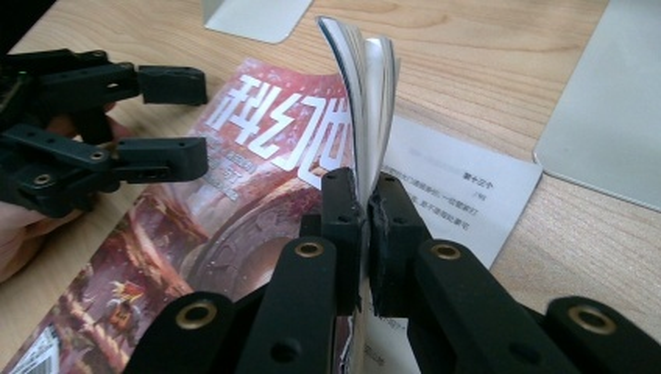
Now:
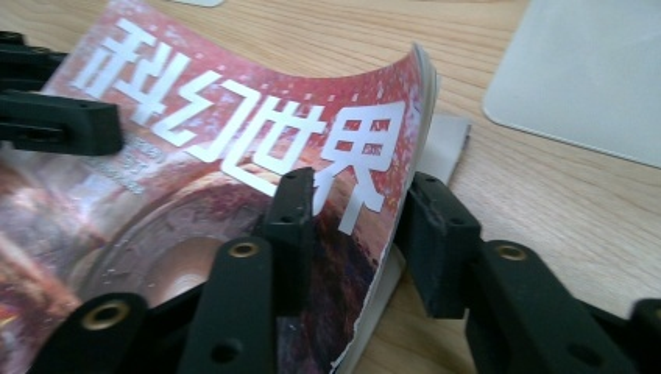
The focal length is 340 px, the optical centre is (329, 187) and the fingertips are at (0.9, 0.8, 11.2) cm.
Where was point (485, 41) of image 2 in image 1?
[538, 91]
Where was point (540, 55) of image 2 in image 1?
[591, 109]
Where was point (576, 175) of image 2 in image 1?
[624, 228]
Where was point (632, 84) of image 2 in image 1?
out of view
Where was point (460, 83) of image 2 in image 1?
[513, 133]
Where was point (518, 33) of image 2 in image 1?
[570, 83]
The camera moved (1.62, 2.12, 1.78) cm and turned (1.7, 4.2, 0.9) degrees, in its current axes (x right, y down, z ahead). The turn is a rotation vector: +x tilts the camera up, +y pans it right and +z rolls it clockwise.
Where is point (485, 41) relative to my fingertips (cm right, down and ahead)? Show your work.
Same point in image 1: (538, 91)
Lens distortion: small
Corrected for the turn = (538, 91) rotated by (-1.7, -4.2, -0.9) degrees = (502, 103)
Disparity in y = 103 - 41 = 62 px
Pixels from centre = 103 - 187 = -84 px
Depth = (focal length · move down - pixels from centre · move ahead) / disparity = (340 · 2.12 - (-84) · 1.78) / 62 = (720.8 - (-149.52)) / 62 = 870.32 / 62 = 14.0 cm
Right of the camera = (x - centre x) · depth / focal length = (485 - 329) · 14.0 / 340 = 6.4 cm
Down from the camera = (y - centre y) · depth / focal length = (41 - 187) · 14.0 / 340 = -6.0 cm
From the fingertips = (right, down, depth) - fingertips = (6.4, -6.0, 14.0) - (0.9, 0.8, 11.2) = (5.5, -6.8, 2.8) cm
Would closing now pinch that exact spot? no
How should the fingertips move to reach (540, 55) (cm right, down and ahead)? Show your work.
Same point in image 1: (591, 109)
Lens distortion: small
Corrected for the turn = (591, 109) rotated by (-1.7, -4.2, -0.9) degrees = (551, 120)
Disparity in y = 120 - 55 = 65 px
Pixels from centre = 120 - 187 = -67 px
Depth = (focal length · move down - pixels from centre · move ahead) / disparity = (340 · 2.12 - (-67) · 1.78) / 65 = (720.8 - (-119.26)) / 65 = 840.06 / 65 = 12.9 cm
Right of the camera = (x - centre x) · depth / focal length = (540 - 329) · 12.9 / 340 = 8.0 cm
Down from the camera = (y - centre y) · depth / focal length = (55 - 187) · 12.9 / 340 = -5.0 cm
From the fingertips = (right, down, depth) - fingertips = (8.0, -5.0, 12.9) - (0.9, 0.8, 11.2) = (7.1, -5.8, 1.7) cm
Would closing now pinch that exact spot? no
